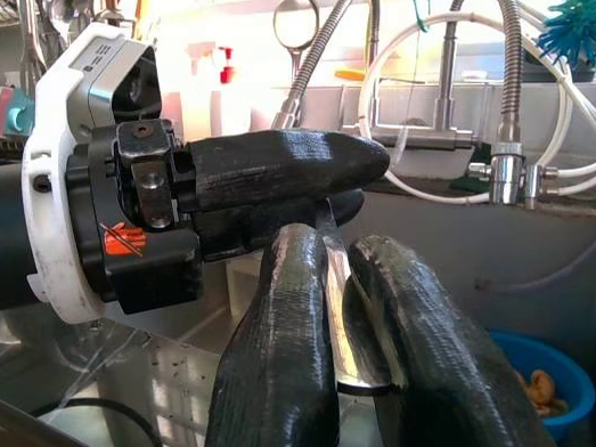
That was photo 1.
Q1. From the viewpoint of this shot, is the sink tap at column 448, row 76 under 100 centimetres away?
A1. yes

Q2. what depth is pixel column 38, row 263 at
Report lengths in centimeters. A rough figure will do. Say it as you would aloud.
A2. thirteen centimetres

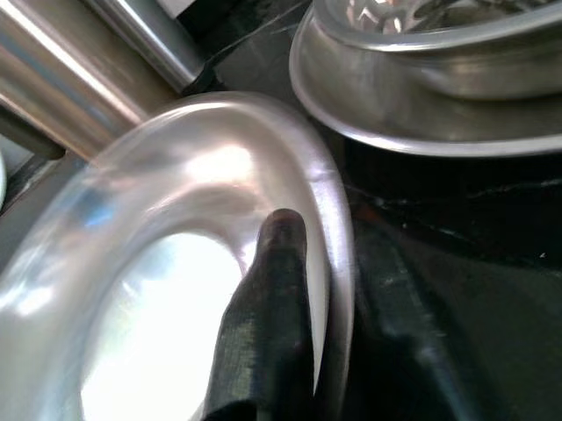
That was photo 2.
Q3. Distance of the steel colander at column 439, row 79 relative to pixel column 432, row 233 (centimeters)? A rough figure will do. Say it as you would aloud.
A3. five centimetres

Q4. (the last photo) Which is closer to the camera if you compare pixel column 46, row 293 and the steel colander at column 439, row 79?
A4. the steel colander at column 439, row 79

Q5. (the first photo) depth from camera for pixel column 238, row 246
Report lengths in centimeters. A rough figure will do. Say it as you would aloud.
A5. seventeen centimetres

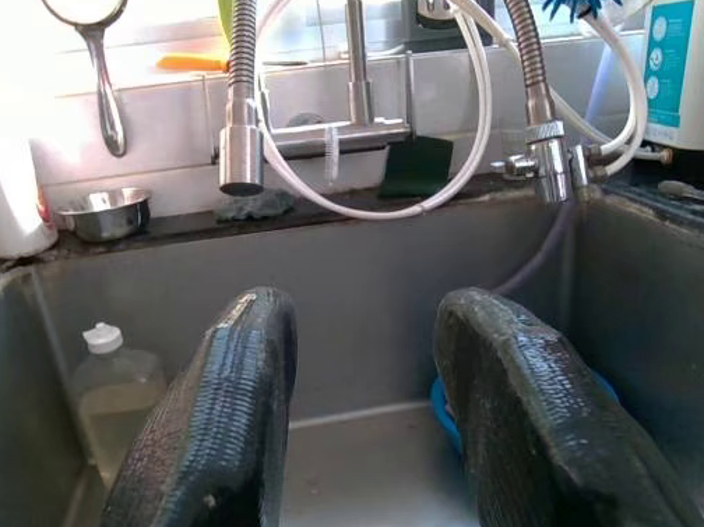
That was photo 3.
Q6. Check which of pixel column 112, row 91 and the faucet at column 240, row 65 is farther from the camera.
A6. pixel column 112, row 91

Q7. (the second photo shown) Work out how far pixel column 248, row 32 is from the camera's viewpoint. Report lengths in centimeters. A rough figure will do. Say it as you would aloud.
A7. thirty-one centimetres

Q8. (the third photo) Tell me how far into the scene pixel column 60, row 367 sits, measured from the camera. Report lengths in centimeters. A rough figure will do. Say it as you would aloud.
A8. fifty centimetres

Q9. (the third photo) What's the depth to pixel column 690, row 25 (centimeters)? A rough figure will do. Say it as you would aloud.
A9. forty-six centimetres

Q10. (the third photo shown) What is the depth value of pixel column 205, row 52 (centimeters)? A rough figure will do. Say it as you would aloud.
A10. fifty-seven centimetres

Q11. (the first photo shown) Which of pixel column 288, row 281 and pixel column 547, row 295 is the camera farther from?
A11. pixel column 547, row 295

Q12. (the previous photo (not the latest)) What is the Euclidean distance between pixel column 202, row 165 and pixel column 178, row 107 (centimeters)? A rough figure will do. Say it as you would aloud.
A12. three centimetres

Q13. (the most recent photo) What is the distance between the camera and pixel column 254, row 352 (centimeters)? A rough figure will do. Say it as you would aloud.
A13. seven centimetres

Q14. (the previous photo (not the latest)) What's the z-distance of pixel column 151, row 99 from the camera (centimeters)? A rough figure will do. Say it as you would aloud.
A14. twenty-two centimetres

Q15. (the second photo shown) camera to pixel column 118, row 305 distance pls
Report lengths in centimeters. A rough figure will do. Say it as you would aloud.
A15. seventeen centimetres

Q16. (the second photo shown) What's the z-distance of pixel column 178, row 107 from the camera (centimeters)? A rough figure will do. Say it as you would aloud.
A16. sixteen centimetres

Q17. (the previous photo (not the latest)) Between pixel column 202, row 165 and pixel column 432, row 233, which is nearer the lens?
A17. pixel column 432, row 233

